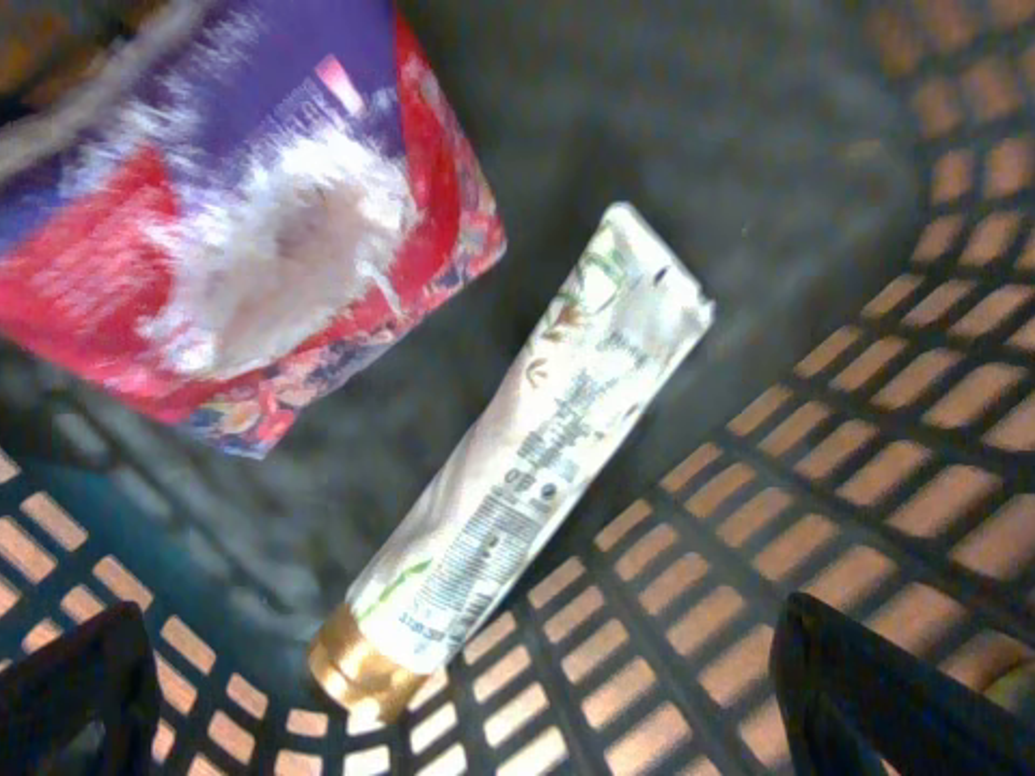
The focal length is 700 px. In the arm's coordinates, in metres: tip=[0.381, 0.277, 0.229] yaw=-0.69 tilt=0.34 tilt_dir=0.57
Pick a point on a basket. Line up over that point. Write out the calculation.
Basket: pixel (919, 483)
Where the gripper would land: (414, 406)
Error right in the picture ≈ 0.146 m
Error up in the picture ≈ -0.008 m
Picture right, in the arm's axes = (cos(yaw), sin(yaw)) = (cos(-0.69), sin(-0.69)) = (0.771, -0.637)
Picture up, in the arm's axes = (-sin(yaw), cos(yaw)) = (0.637, 0.771)
Move = error right * picture right + error up * picture up = 0.146 * (0.771, -0.637) + (-0.008) * (0.637, 0.771) = (0.107, -0.099) m
New position = tip + move = (0.381, 0.277) + (0.107, -0.099) = (0.488, 0.178) m
Distance to move = sqrt(0.107^2 + (-0.099)^2) = 0.146 m
Already lined up (within 0.02 m)? 0.146 >= 0.02, so no
